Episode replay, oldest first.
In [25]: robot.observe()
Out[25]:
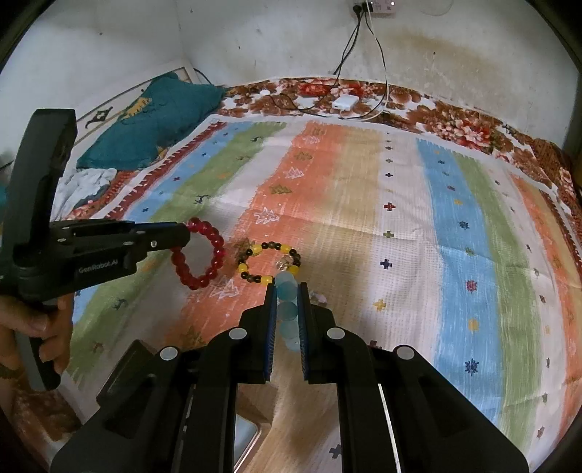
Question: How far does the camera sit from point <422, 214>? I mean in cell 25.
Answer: 0.327 m

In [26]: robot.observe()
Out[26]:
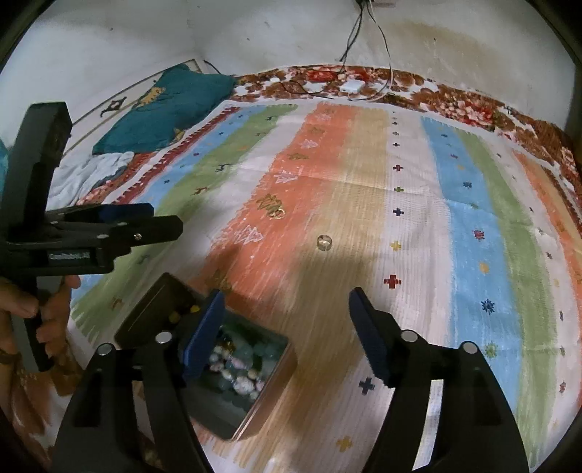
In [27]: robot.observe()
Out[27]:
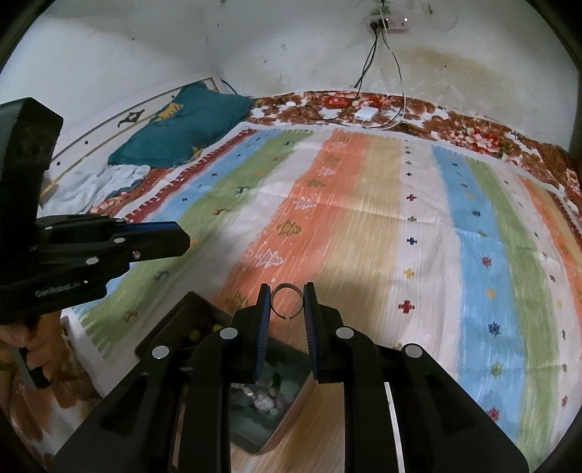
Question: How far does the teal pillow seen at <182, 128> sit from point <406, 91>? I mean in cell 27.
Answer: 0.931 m

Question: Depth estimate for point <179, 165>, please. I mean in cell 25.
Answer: 0.518 m

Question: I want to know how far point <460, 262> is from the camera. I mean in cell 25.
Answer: 0.256 m

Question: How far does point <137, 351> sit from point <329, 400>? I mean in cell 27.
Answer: 0.181 m

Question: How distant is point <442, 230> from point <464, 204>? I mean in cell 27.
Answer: 0.121 m

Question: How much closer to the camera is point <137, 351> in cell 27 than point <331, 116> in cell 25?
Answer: 0.482 m

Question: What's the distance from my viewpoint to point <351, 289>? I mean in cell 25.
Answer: 0.259 m

